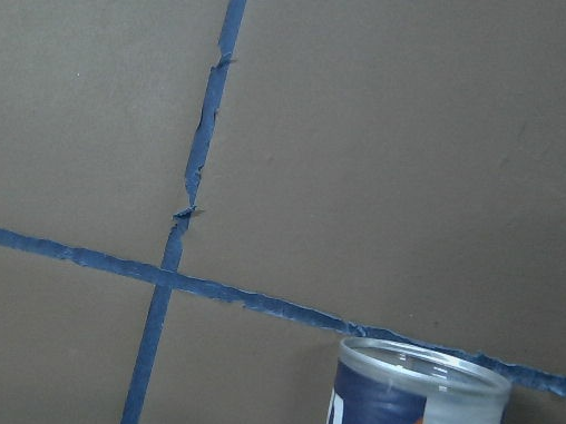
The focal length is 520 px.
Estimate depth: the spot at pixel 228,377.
0.281 meters.
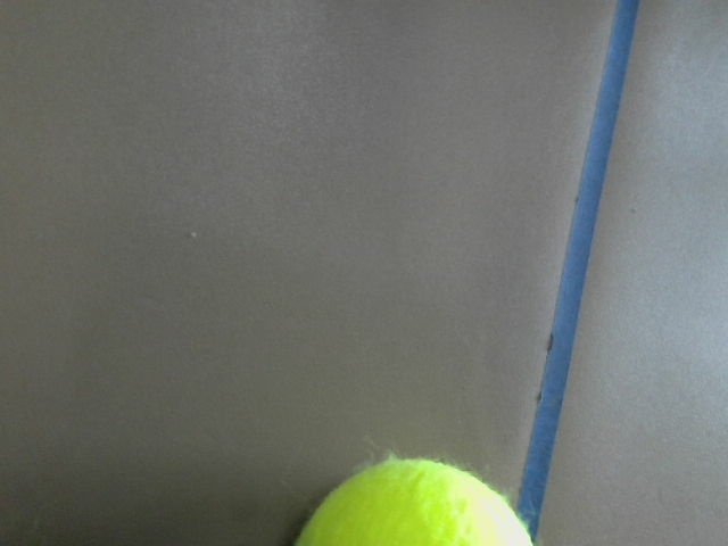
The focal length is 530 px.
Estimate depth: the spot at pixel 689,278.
0.218 meters.
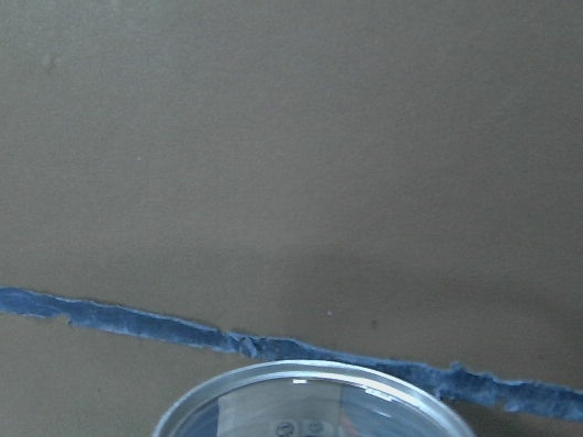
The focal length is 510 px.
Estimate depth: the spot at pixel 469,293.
0.140 meters.
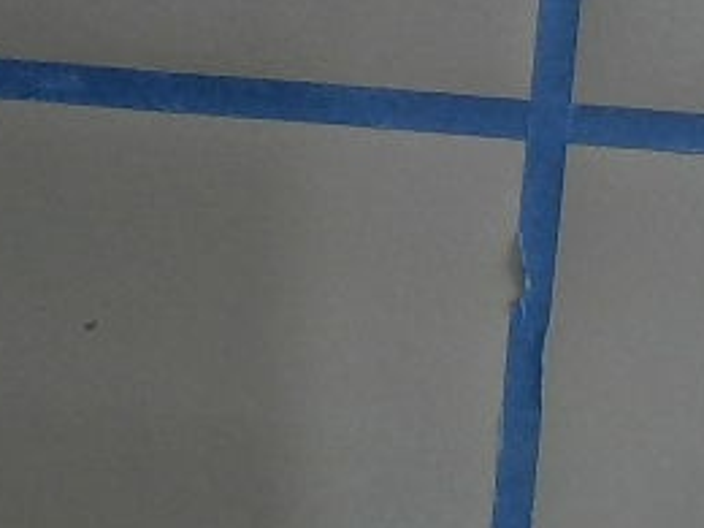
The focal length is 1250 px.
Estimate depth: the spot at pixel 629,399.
0.313 meters.
